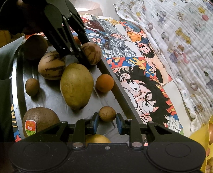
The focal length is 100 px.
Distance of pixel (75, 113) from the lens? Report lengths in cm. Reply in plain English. That's 15.9 cm.
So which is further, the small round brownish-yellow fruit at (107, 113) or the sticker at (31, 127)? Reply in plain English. The small round brownish-yellow fruit is deeper.
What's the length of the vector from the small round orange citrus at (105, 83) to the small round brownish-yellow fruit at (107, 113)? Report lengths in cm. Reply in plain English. About 6.0 cm apart.
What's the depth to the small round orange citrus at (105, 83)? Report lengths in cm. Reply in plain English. 18.2 cm.
